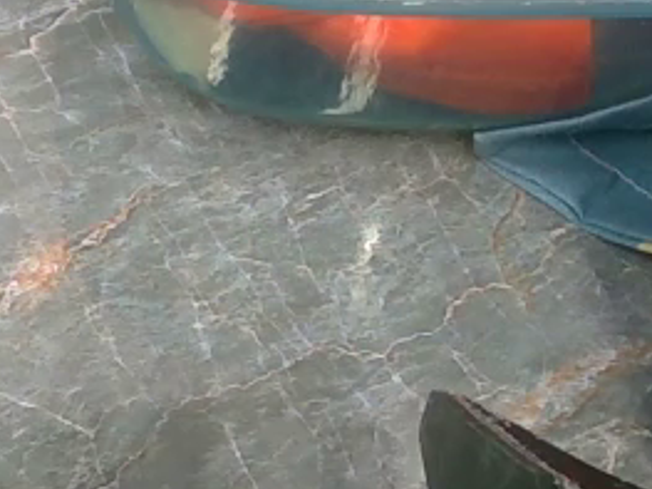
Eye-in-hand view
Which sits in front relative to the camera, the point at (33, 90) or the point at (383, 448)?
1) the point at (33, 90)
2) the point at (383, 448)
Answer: 2) the point at (383, 448)
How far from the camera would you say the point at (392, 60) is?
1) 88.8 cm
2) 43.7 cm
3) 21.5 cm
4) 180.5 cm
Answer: 3) 21.5 cm
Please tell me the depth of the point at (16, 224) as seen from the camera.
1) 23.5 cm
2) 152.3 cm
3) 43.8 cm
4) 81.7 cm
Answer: 1) 23.5 cm
